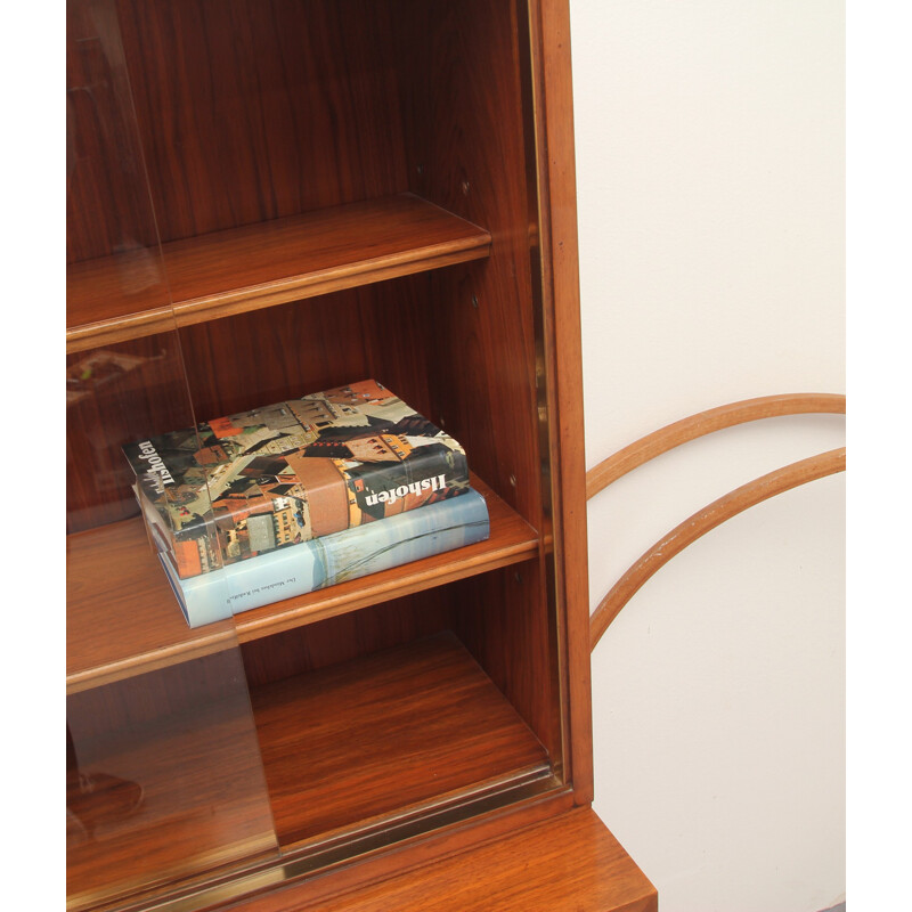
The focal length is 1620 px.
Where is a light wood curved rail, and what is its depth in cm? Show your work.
Location: (707, 428)
Edge pixels: (586, 473), (844, 396)
Size in the image = √((844 - 586)² + (473 - 396)²) = 269 px
Real size ≈ 25.8 cm
Depth = focal length · real size / size in the image = 1620 · 25.8 / 269 = 155.4 cm
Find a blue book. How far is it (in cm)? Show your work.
Location: (330, 559)
Edge pixels: (179, 602), (487, 513)
Size in the image = √((487 - 179)² + (602 - 513)²) = 321 px
Real size ≈ 23.0 cm
Depth = focal length · real size / size in the image = 1620 · 23.0 / 321 = 116.1 cm
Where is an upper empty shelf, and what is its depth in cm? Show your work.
Location: (261, 266)
Edge pixels: (66, 310), (487, 231)
Size in the image = √((487 - 66)² + (310 - 231)²) = 428 px
Real size ≈ 29.9 cm
Depth = focal length · real size / size in the image = 1620 · 29.9 / 428 = 113.2 cm
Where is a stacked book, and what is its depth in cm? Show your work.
Location: (302, 499)
Edge pixels: (148, 523), (466, 472)
Size in the image = √((466 - 148)² + (523 - 472)²) = 322 px
Real size ≈ 23.3 cm
Depth = focal length · real size / size in the image = 1620 · 23.3 / 322 = 117.2 cm
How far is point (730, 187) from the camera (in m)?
1.511
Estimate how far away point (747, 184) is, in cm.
152.0
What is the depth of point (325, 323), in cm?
130.7
